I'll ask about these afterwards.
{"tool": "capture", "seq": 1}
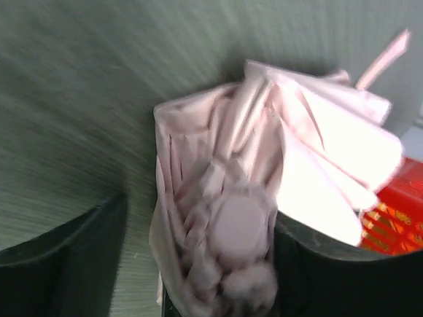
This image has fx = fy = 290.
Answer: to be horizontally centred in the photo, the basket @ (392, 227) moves left.
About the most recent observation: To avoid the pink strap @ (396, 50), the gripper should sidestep left.
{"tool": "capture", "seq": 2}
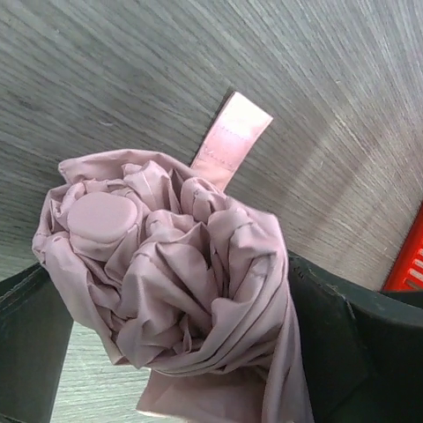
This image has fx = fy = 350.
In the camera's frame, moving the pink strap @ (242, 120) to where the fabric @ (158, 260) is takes 0.036 m to the left, 0.059 m down and 0.072 m back.
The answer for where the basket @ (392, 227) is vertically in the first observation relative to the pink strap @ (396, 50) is down.
